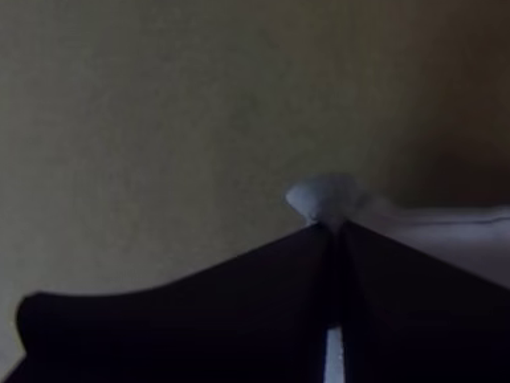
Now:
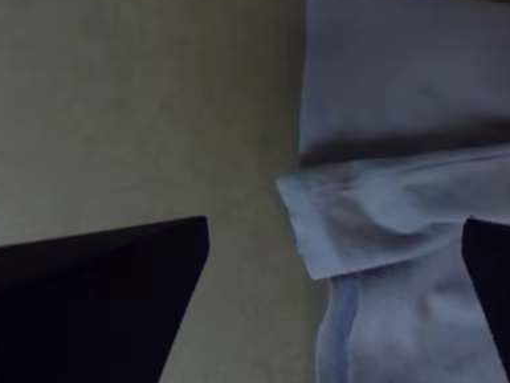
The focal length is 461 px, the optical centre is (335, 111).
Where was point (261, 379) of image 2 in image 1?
out of view
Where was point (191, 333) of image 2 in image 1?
out of view
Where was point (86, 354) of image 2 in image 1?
on the gripper
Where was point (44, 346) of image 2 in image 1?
on the gripper
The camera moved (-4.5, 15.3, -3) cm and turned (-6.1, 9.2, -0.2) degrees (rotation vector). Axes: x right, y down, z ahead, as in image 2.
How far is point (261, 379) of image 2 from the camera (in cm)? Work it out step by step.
Same point in image 1: out of view, so can't triangulate
Depth: about 16.0 cm
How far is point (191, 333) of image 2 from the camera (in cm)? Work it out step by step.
Same point in image 1: out of view, so can't triangulate
Depth: about 16.0 cm
